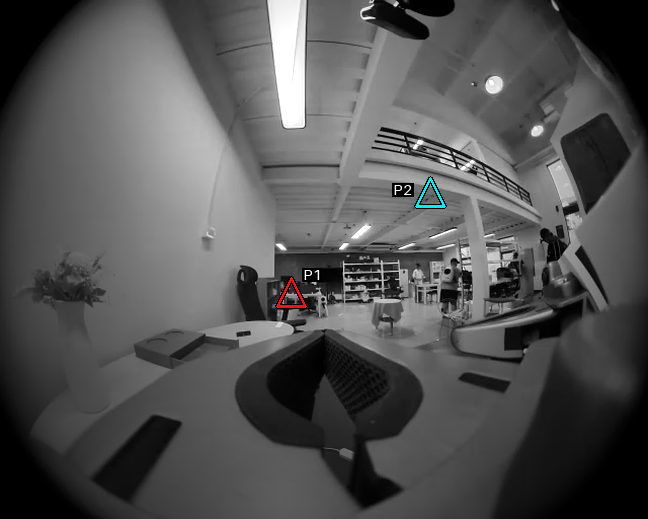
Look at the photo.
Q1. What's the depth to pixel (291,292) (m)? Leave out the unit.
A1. 4.75

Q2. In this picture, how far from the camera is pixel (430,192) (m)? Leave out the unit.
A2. 2.16

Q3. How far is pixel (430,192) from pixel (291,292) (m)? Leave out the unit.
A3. 4.46

